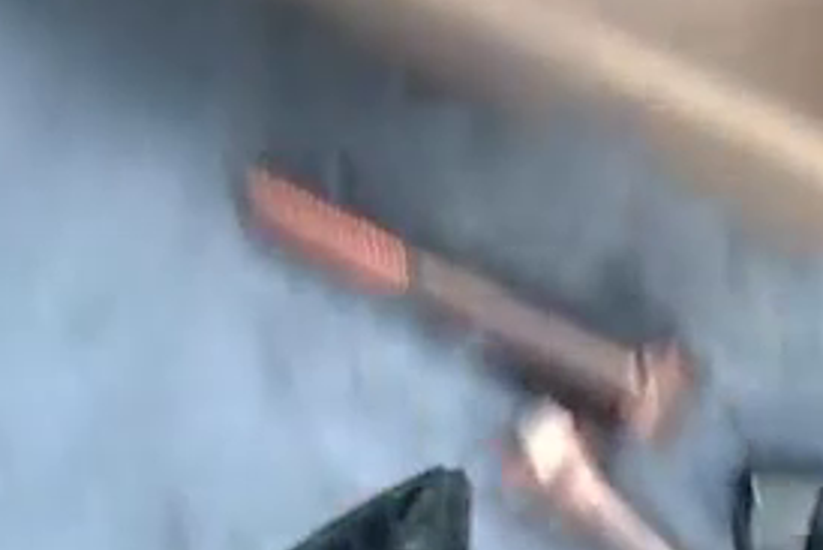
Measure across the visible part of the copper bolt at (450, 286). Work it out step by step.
Physical size ≈ 7.2 cm
Edges: (247, 185), (680, 401)
Size in pixels = √((680 − 247)² + (401 − 185)²) = 484 px
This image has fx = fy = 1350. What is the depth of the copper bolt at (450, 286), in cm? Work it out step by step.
Distance from the camera = focal length × physical size ÷ size in pixels = 1350 × 7.2 ÷ 484 = 20.1 cm
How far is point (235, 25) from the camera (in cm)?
20.9
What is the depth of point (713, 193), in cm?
20.7
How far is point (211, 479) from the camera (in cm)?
20.3
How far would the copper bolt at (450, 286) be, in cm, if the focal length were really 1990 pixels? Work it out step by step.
Distance from the camera = focal length × physical size ÷ size in pixels = 1990 × 7.2 ÷ 484 = 29.6 cm
